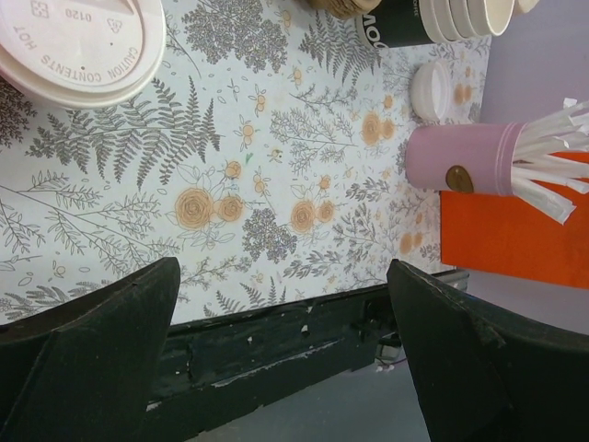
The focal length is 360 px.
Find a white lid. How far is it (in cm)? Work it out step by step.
Position in the image: (430, 87)
Opposite edges: (430, 62), (430, 120)
Size in the image = 120 - 62 = 58 px
Actual size ≈ 8.5 cm
Distance from the camera = focal length × actual size / size in the image = 360 × 8.5 / 58 = 52.8 cm
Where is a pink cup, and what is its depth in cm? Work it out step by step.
Position in the image: (461, 157)
Opposite edges: (407, 150), (511, 159)
Size in the image = √((511 - 407)² + (159 - 150)²) = 104 px
Actual size ≈ 15.1 cm
Distance from the camera = focal length × actual size / size in the image = 360 × 15.1 / 104 = 52.3 cm
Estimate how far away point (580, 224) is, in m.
0.54
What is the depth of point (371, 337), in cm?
58.7
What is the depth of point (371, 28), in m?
0.44
